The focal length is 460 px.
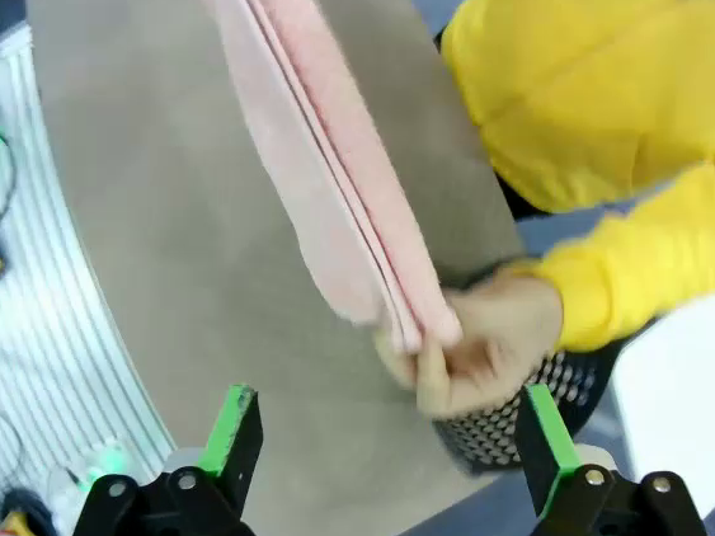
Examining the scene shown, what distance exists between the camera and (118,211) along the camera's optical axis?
0.581 m

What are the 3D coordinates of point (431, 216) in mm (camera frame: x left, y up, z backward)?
(-107, 75, -660)

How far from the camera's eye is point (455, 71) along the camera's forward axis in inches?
26.53

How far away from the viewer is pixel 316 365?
0.627m

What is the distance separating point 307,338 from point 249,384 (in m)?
0.104

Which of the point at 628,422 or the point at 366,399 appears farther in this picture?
the point at 628,422

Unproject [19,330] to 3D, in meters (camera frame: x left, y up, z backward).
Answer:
(0.617, -0.111, -0.674)

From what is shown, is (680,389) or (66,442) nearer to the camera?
(66,442)

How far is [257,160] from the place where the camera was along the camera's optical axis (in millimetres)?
616

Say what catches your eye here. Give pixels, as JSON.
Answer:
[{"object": "towel", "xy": [313, 178]}]

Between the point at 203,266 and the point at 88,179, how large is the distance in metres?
0.218

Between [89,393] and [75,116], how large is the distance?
1.523 feet

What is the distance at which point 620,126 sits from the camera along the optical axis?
1.474ft

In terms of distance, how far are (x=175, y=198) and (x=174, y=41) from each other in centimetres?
24.4

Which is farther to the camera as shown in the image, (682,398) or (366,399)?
(682,398)

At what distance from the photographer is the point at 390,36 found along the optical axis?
653 millimetres

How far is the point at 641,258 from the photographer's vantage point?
33.3cm

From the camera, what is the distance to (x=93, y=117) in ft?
1.880
